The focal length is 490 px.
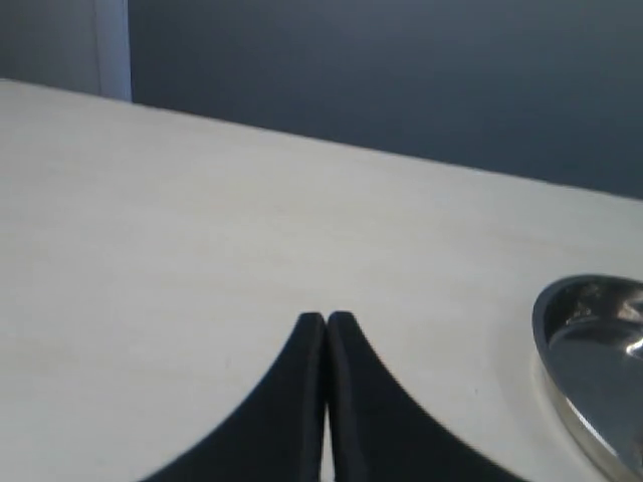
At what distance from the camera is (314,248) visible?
1.551ft

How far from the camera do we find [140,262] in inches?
16.16

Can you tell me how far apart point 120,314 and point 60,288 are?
5.2 cm

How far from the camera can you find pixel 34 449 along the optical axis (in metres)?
0.268

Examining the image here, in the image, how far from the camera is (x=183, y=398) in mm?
311

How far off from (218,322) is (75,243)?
148 mm

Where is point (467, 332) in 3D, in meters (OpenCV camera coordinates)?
(0.122, 0.095, 0.411)

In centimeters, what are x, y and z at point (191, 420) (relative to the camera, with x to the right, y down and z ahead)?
(-7.7, 12.1, 29.9)

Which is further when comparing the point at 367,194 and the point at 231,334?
the point at 367,194

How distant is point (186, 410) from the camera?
0.305 meters

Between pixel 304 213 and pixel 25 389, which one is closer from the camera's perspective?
pixel 25 389

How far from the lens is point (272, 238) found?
0.474 m

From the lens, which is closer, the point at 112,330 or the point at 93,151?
the point at 112,330

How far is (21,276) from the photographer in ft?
1.225

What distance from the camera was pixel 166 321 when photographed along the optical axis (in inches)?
14.21

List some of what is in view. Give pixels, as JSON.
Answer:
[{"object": "dish", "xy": [594, 372]}]

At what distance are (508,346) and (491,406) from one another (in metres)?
0.071

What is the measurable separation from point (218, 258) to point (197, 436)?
170 millimetres
